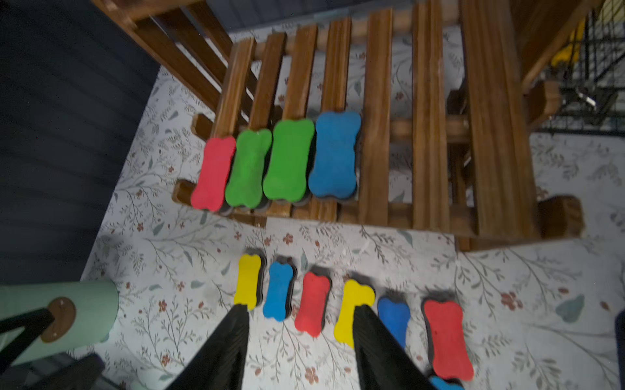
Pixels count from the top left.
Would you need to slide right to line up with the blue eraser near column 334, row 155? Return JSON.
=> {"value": true}
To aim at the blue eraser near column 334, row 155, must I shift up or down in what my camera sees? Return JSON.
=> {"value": "up"}
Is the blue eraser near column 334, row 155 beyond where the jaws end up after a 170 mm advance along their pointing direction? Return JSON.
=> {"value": false}
